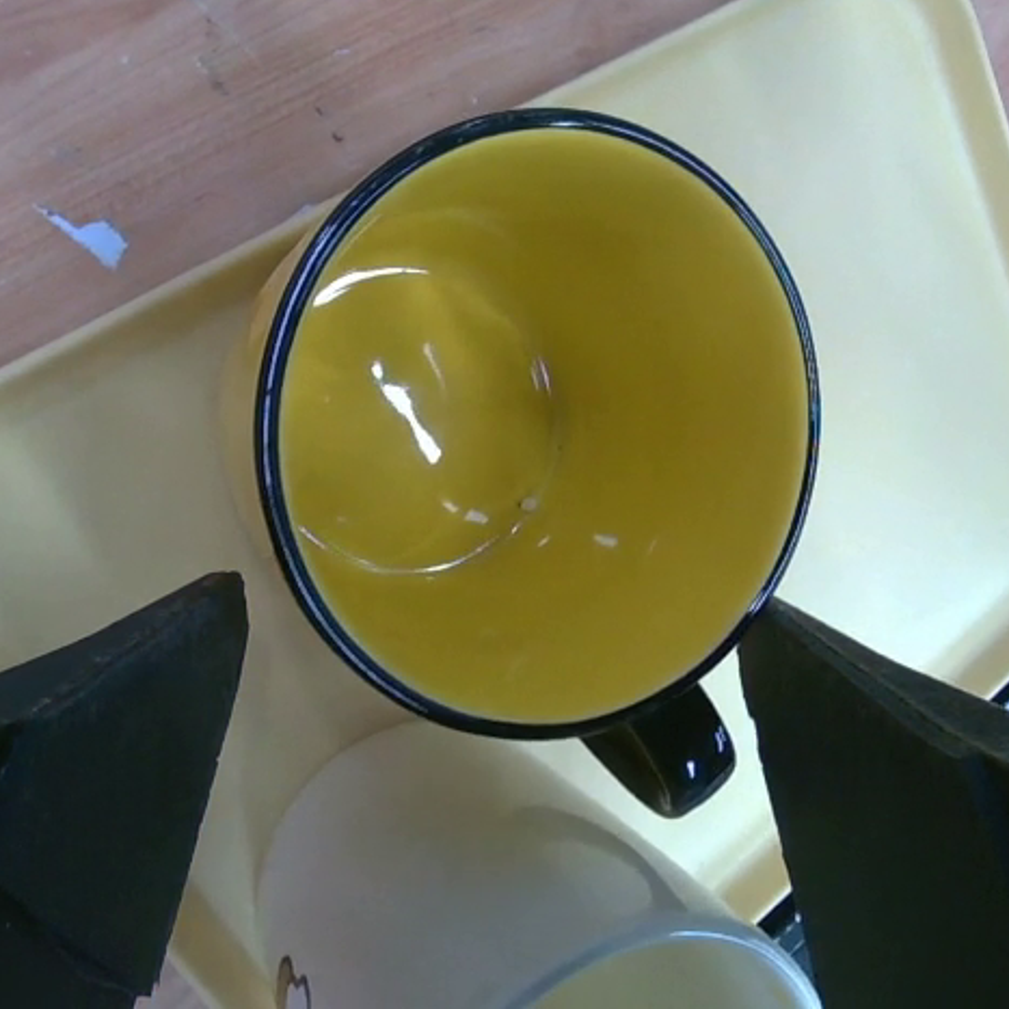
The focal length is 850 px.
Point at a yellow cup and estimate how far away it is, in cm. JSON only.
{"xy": [526, 405], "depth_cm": 20.1}
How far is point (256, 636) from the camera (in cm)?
18.6
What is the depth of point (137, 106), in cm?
17.0
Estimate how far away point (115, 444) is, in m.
0.17
